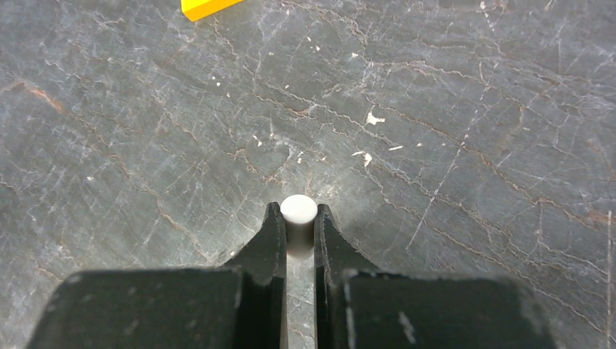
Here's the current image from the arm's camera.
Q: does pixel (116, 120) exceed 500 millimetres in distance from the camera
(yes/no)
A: No
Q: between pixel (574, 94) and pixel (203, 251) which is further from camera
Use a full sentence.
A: Measured from the camera, the farther of pixel (574, 94) and pixel (203, 251) is pixel (203, 251).
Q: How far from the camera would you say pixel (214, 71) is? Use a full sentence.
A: The range from the camera to pixel (214, 71) is 234 millimetres.
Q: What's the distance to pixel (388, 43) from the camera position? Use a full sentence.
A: The distance from the camera to pixel (388, 43) comes out to 197 millimetres.
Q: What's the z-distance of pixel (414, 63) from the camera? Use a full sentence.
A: The camera is separated from pixel (414, 63) by 189 millimetres.
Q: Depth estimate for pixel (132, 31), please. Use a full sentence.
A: In this image, the depth of pixel (132, 31) is roughly 271 millimetres.
